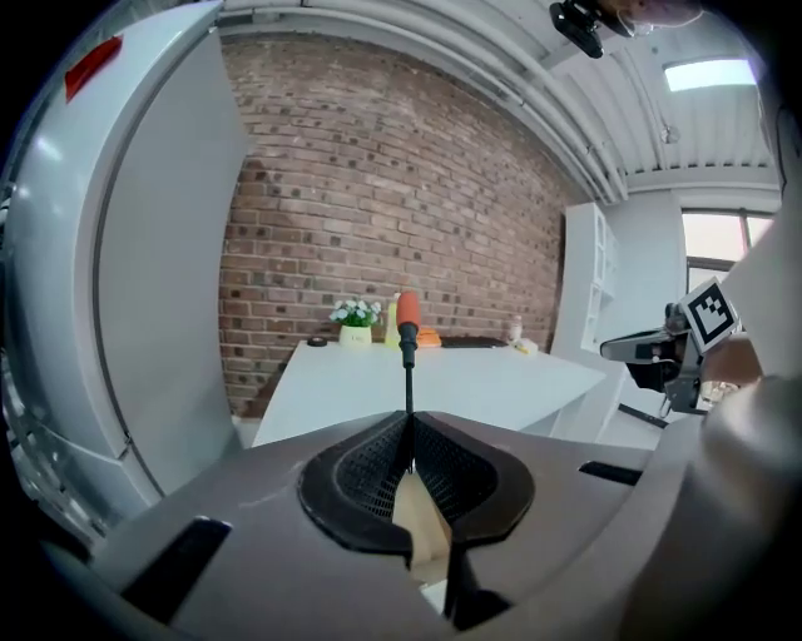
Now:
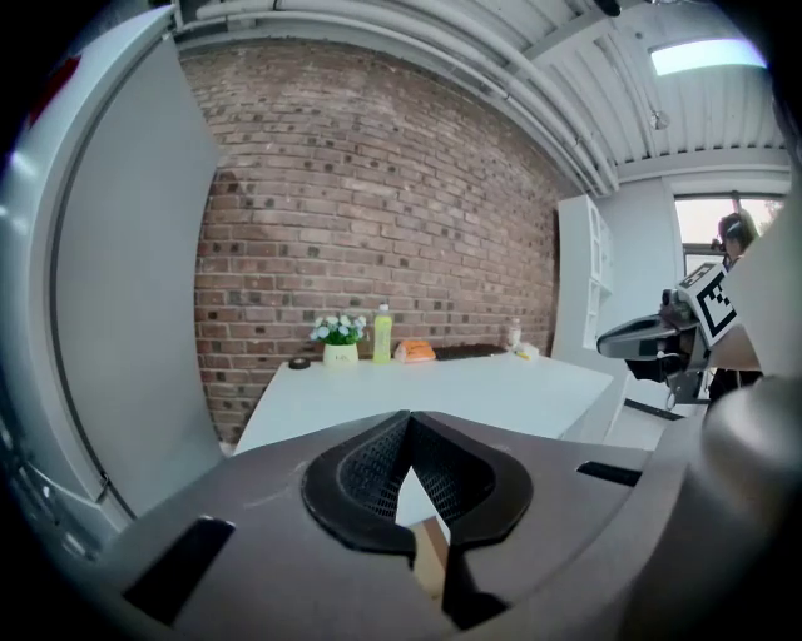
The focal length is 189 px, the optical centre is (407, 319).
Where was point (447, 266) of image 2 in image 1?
[457, 261]
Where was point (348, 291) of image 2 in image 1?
[365, 278]
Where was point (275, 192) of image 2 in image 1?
[301, 183]
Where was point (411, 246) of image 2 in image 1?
[425, 241]
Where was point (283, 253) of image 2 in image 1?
[307, 240]
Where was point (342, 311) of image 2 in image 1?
[359, 296]
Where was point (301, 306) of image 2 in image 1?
[321, 289]
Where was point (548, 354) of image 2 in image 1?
[547, 351]
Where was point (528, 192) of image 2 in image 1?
[537, 196]
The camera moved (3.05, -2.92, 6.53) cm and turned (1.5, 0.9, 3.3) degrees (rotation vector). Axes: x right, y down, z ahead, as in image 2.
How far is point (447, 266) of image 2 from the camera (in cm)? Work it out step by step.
In image 1: (457, 261)
Lens distortion: small
Corrected for the turn = (457, 261) rotated by (-1.5, -0.9, -3.3) degrees = (450, 264)
Shift in x = 450 - 447 = 3 px, too small to triangulate
Depth ~ 86.9 cm
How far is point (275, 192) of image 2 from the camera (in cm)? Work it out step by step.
In image 1: (301, 183)
Lens distortion: too large to triangulate
Depth ~ 52.8 cm
